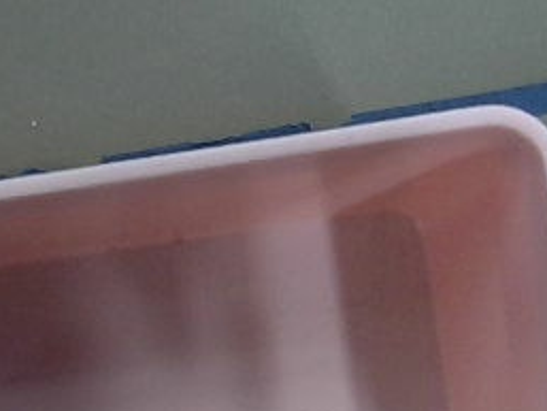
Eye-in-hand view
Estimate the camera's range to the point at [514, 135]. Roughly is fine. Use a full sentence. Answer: The distance between the lens and the point at [514, 135] is 21 cm.
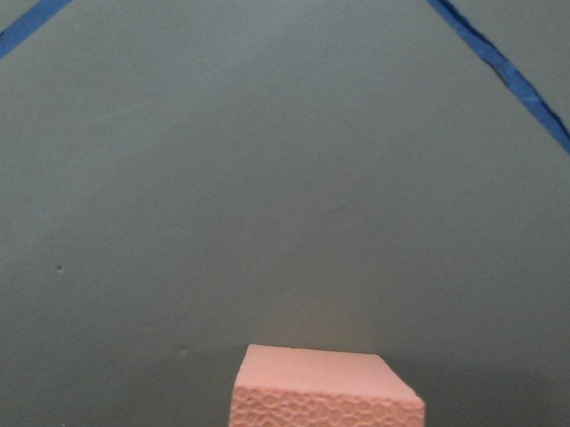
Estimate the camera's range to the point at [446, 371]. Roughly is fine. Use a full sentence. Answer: The distance between the lens and the point at [446, 371] is 20 cm.
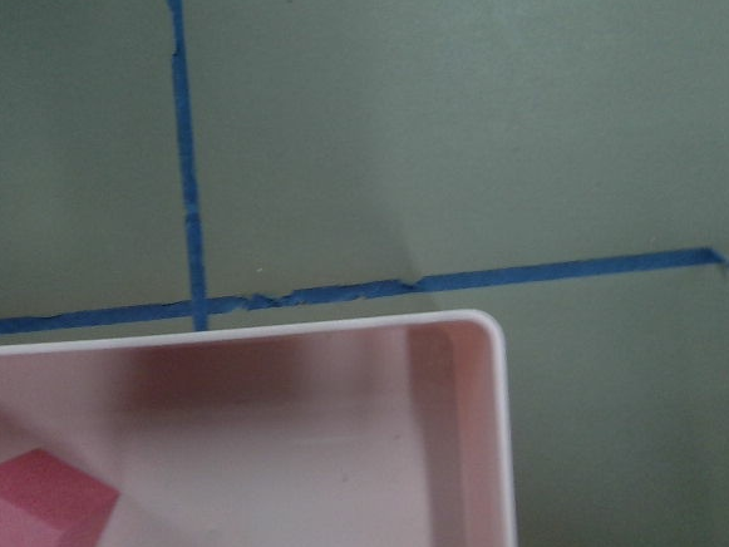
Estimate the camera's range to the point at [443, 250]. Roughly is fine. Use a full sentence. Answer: The distance between the lens and the point at [443, 250] is 36 cm.
